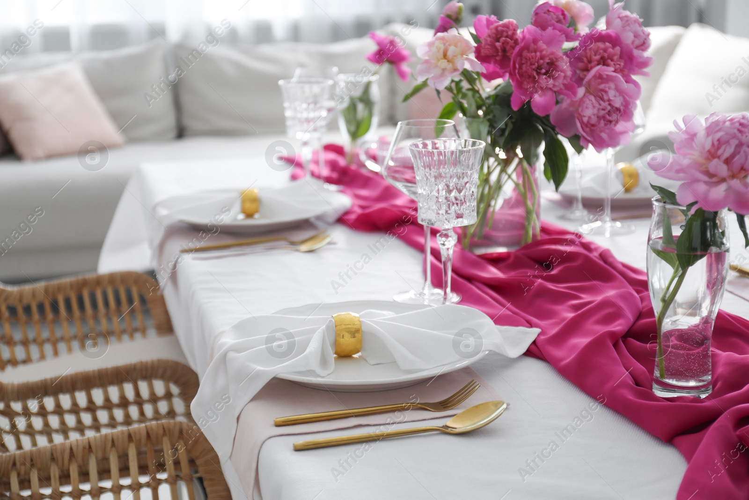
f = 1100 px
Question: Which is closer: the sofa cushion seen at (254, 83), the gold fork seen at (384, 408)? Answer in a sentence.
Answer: Out of the sofa cushion seen at (254, 83) and the gold fork seen at (384, 408), closest to the camera is the gold fork.

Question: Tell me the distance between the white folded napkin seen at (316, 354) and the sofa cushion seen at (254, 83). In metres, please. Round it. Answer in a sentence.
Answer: The real-world distance between the white folded napkin seen at (316, 354) and the sofa cushion seen at (254, 83) is approximately 2.97m.

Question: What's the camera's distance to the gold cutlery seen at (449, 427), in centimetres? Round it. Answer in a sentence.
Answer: The gold cutlery seen at (449, 427) has a depth from the camera of 104cm.

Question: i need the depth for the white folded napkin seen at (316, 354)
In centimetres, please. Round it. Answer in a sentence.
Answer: Measured from the camera, the white folded napkin seen at (316, 354) is 110cm away.

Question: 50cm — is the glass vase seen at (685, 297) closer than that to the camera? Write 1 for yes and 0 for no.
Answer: 0

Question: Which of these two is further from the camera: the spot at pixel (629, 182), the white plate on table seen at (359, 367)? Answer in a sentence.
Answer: Comparing the spot at pixel (629, 182) with the white plate on table seen at (359, 367), the object at greater depth is the spot at pixel (629, 182).

